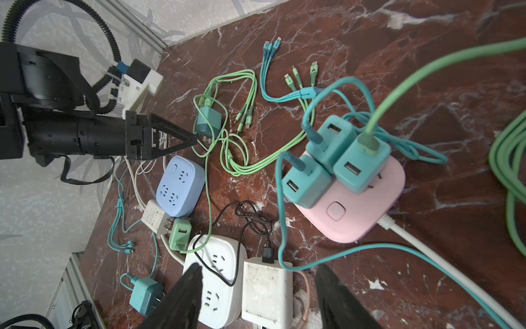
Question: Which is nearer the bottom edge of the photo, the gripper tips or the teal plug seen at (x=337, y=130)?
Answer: The gripper tips

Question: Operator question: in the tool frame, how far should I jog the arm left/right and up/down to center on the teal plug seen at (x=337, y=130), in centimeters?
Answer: Right 7.3 cm and up 3.9 cm

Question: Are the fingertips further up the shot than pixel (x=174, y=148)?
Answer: No

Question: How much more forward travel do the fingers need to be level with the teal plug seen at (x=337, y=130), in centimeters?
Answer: Approx. 9.6 cm

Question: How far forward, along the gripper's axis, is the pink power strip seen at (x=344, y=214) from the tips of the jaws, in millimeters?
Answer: Approx. 80 mm

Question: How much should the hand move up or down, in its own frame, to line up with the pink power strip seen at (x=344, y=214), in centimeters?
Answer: Down 3.5 cm

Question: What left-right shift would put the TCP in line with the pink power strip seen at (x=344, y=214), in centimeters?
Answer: Right 8.9 cm

